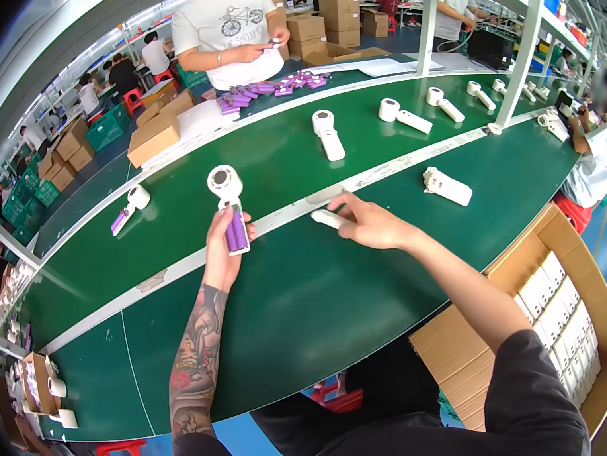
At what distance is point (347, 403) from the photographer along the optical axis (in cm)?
51.0

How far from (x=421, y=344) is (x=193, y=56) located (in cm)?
110.1

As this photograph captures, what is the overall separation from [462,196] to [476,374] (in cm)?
38.1

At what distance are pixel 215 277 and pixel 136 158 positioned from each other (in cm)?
64.7

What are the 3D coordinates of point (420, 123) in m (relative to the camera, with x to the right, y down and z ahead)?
(0.339, -0.313, 0.615)

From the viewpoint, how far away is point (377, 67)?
2.909 feet

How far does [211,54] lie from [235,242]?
0.72 meters

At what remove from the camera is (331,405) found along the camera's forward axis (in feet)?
1.72

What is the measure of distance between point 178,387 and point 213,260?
217mm

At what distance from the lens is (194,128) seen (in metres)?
0.77

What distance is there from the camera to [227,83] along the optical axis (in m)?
0.86

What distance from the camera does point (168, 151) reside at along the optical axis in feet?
2.40

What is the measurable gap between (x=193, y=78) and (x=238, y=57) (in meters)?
3.27

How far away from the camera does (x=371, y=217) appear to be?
35.2 centimetres

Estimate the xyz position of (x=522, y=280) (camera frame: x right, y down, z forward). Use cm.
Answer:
(61.9, 14.5, 47.4)

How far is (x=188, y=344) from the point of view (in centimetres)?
32.4

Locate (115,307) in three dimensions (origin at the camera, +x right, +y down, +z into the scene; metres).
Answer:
(-0.466, 0.184, 0.443)

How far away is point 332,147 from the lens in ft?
1.94
